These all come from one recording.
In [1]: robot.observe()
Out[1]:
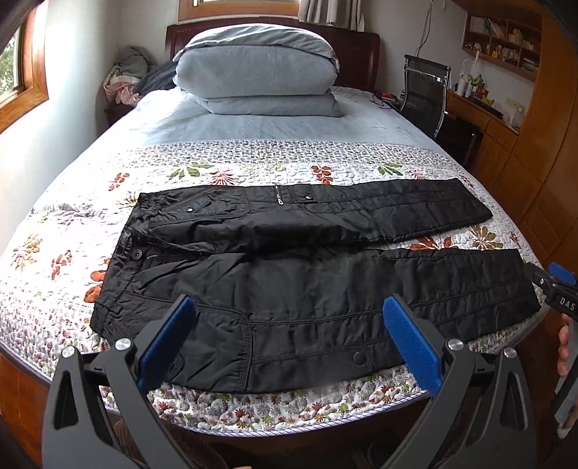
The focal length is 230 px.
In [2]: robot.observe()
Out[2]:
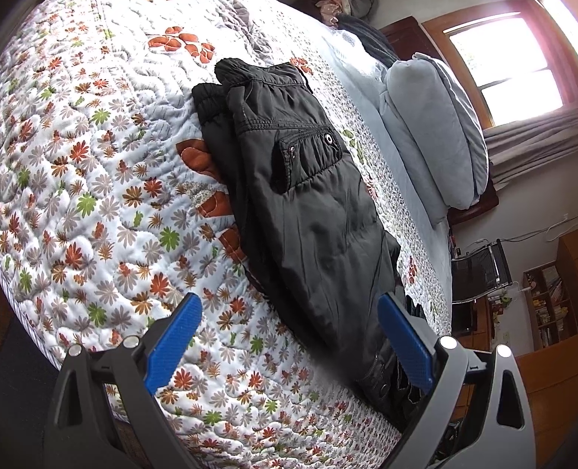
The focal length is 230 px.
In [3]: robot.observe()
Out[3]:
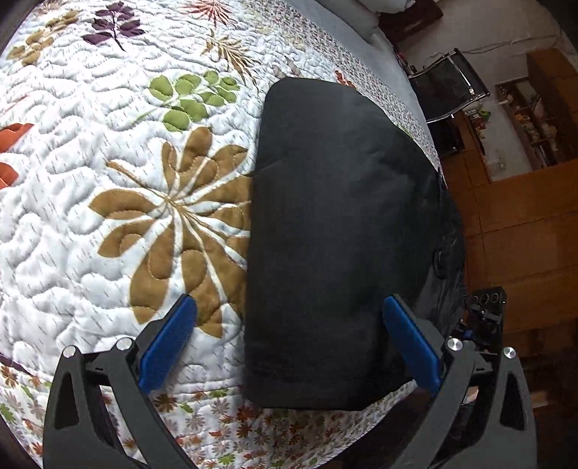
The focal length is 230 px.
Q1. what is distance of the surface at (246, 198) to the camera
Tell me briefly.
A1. Roughly 15.8 cm from the viewpoint.

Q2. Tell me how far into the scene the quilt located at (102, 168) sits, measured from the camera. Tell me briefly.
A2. 9.0 cm or so.

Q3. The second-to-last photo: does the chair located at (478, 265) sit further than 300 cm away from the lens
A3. no

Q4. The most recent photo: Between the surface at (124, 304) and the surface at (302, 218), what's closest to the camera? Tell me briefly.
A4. The surface at (124, 304), I think.

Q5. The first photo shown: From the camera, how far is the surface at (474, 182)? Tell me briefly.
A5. 68.4 cm.

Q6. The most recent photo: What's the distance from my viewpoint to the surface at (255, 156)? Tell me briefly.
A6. 17.2 cm.

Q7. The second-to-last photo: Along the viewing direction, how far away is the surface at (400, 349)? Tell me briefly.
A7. Somewhere near 8.4 cm.

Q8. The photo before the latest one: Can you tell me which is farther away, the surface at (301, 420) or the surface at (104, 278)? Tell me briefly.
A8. The surface at (301, 420).

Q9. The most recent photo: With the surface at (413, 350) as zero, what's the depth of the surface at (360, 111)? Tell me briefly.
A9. About 8.0 cm.

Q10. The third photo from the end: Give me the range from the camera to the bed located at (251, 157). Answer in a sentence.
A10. I'd estimate 64.3 cm.

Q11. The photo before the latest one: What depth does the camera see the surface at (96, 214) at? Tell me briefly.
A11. Close to 9.5 cm.

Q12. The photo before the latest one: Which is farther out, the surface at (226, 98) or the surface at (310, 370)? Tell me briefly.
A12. Looks like the surface at (310, 370).

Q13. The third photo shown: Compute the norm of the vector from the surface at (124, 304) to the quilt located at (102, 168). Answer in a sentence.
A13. They're about 7.3 cm apart.

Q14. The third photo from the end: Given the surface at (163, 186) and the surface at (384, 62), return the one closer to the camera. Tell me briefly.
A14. The surface at (163, 186), it seems.

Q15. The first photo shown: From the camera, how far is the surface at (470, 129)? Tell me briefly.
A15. About 111.5 cm.

